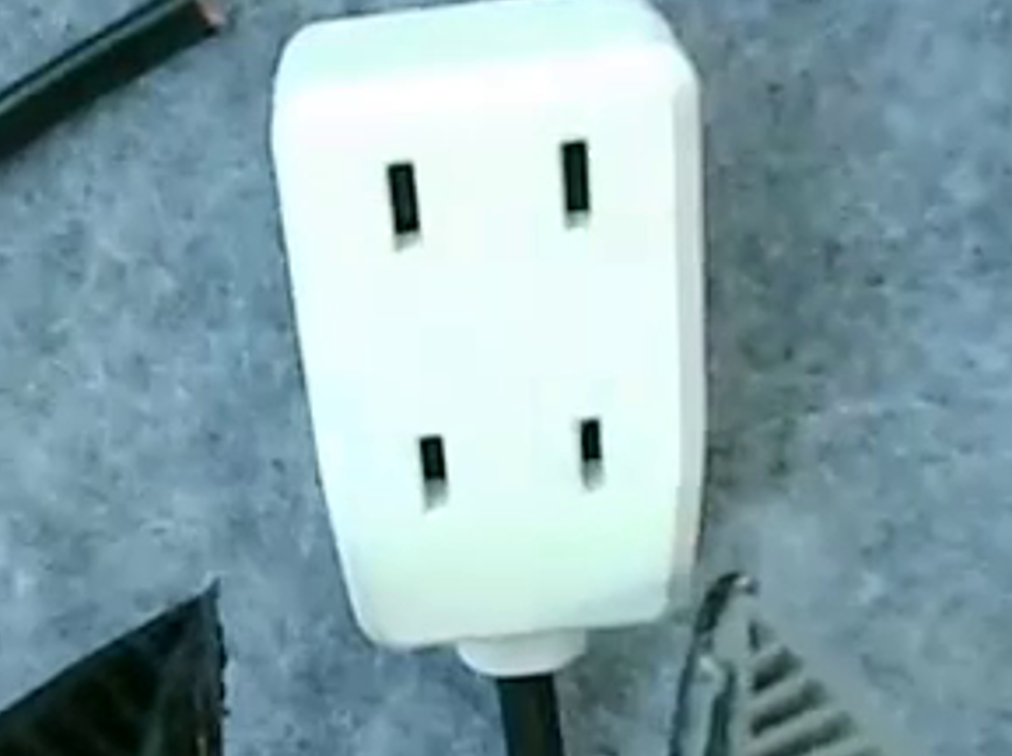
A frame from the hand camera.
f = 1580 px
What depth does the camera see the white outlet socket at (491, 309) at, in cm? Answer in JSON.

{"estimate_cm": 11.2}

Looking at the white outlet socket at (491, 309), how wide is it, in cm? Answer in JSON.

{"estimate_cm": 2.9}

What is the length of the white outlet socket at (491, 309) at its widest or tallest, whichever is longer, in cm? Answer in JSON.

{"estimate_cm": 5.4}

